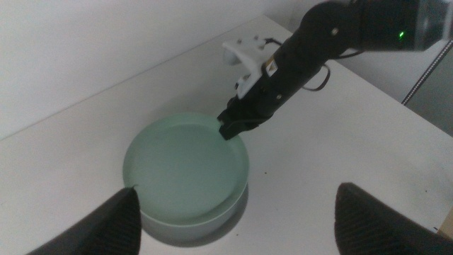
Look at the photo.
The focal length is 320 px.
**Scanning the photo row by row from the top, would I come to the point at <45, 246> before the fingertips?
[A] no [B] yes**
[A]

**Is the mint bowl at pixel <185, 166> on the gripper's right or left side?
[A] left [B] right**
[A]

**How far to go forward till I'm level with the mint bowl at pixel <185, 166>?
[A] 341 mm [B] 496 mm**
[A]

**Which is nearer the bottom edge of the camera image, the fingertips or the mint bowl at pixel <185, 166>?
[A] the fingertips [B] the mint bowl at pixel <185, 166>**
[A]

